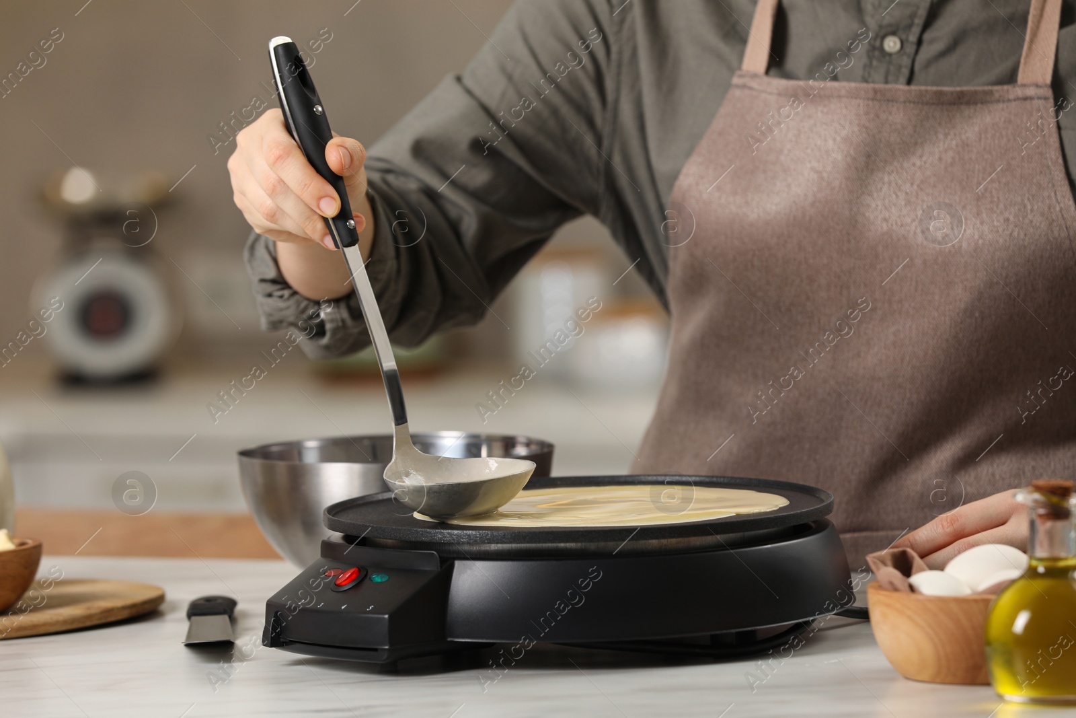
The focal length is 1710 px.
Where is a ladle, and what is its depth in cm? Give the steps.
Location: (408, 463)
Edge pixels: (272, 40), (463, 515)
Span in pixels = √((463 - 272)² + (515 - 40)²) = 512 px
True span ≈ 32.8 cm
Distance = focal length · true span / span in pixels = 1710 · 32.8 / 512 = 109.5 cm
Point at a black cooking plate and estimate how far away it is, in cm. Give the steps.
Location: (428, 531)
Edge pixels: (328, 527), (832, 505)
Span in pixels = √((832 - 328)² + (527 - 505)²) = 504 px
True span ≈ 29.0 cm
Distance = focal length · true span / span in pixels = 1710 · 29.0 / 504 = 98.4 cm
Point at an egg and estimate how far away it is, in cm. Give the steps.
Location: (986, 563)
Edge pixels: (945, 572), (1027, 554)
Span in pixels = √((1027 - 945)² + (572 - 554)²) = 84 px
True span ≈ 4.7 cm
Distance = focal length · true span / span in pixels = 1710 · 4.7 / 84 = 95.7 cm
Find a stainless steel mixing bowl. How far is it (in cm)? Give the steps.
Location: (347, 475)
Edge pixels: (247, 500), (549, 443)
Span in pixels = √((549 - 247)² + (500 - 443)²) = 307 px
True span ≈ 21.2 cm
Distance = focal length · true span / span in pixels = 1710 · 21.2 / 307 = 118.1 cm
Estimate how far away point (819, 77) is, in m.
1.45
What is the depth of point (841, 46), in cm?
143.1
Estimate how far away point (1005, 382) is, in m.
1.36
